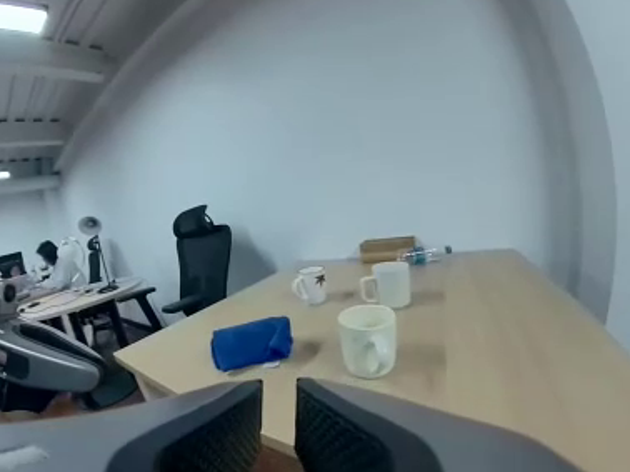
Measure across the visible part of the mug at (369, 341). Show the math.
Real span ≈ 8.0 cm
Edge pixels: (340, 341), (395, 341)
Span in pixels = 395 - 340 = 55 px
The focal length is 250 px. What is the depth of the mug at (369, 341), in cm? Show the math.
Depth = focal length * real span / span in pixels = 250 * 8.0 / 55 = 36.4 cm
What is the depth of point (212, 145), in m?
1.455
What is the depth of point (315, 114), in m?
1.098
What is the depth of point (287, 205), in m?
1.307
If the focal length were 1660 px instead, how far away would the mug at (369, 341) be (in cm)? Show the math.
Depth = focal length * real span / span in pixels = 1660 * 8.0 / 55 = 241.5 cm
